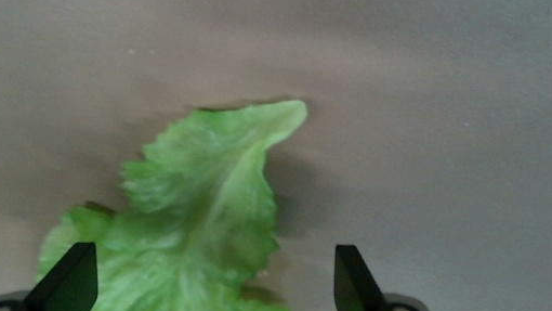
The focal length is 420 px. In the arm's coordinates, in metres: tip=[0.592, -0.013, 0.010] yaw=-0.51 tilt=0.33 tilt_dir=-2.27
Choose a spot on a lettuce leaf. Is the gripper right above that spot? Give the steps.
Lettuce leaf: at (197, 241)
Going straight down, the gripper lands at: (219, 255)
Error right in the image ≈ -0.009 m
Error up in the image ≈ 0.008 m
Image right, in the arm's axes = (cos(yaw), sin(yaw)) = (cos(-0.51), sin(-0.51)) = (0.873, -0.488)
Image up, in the arm's axes = (-sin(yaw), cos(yaw)) = (0.488, 0.873)
Move = error right * image right + error up * image up = -0.009 * (0.873, -0.488) + 0.008 * (0.488, 0.873) = (-0.004, 0.011) m
Target = tip + move = (0.592, -0.013) + (-0.004, 0.011) = (0.588, -0.002) m
Distance to move = sqrt((-0.004)^2 + 0.011^2) = 0.012 m
Lined up (within 0.02 m)? 0.012 < 0.02, so yes
